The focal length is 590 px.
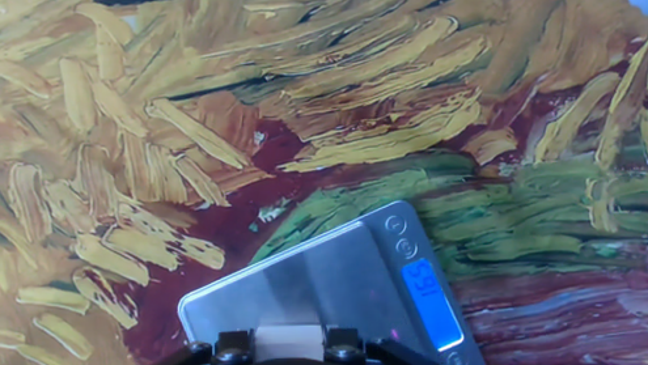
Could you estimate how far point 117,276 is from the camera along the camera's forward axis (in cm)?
29.3

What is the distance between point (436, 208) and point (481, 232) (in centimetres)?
2.5

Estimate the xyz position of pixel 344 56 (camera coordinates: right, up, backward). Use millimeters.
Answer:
(11, 64, -303)

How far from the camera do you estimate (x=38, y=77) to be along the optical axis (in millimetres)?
295

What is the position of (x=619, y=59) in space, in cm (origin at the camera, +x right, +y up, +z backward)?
(15.2, 6.3, -31.1)

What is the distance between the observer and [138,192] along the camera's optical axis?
0.295 metres

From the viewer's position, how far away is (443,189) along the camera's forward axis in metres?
0.301

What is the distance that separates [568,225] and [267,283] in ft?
0.508

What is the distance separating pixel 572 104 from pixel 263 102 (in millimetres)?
157

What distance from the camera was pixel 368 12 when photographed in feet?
0.997

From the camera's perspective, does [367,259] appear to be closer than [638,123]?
Yes

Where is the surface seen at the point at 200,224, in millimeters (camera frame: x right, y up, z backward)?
(-62, -21, -296)

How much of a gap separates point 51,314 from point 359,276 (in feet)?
0.505

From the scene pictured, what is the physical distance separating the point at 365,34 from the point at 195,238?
135 mm

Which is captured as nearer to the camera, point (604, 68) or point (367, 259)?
point (367, 259)

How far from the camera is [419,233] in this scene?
0.293 metres

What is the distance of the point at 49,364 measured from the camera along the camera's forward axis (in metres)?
0.290

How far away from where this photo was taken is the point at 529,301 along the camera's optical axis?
11.83 inches

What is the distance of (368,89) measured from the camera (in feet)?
0.996

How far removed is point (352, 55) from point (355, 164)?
0.056 meters
